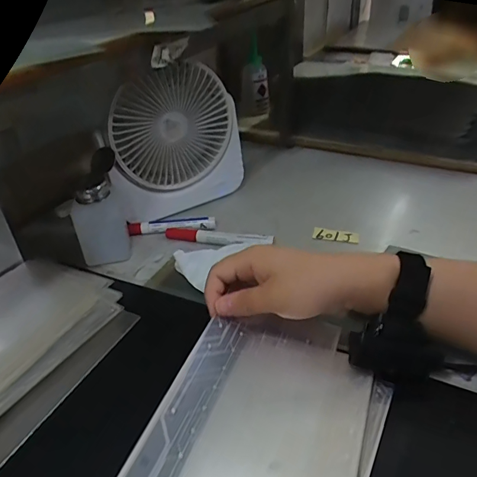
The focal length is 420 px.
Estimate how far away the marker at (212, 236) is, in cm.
53.0
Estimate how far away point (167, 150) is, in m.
0.523
